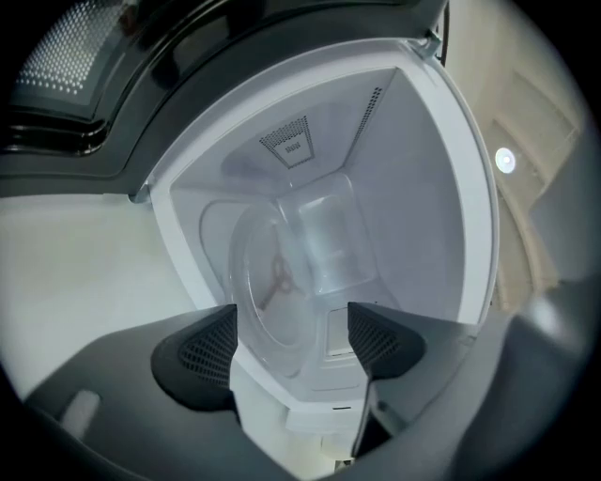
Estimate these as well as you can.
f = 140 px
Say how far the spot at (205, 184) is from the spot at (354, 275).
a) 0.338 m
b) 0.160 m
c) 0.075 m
a) 0.338 m
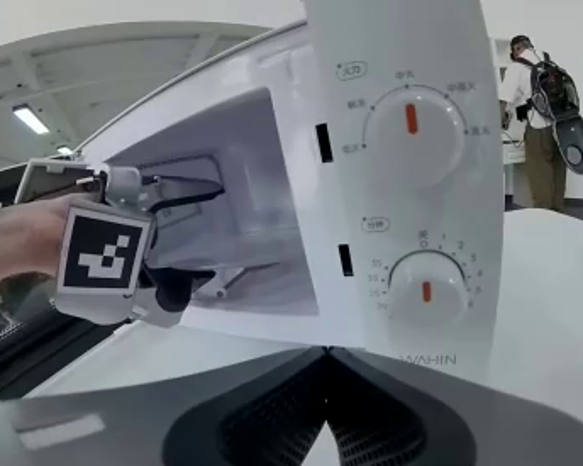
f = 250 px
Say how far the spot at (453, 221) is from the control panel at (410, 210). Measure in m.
0.020 m
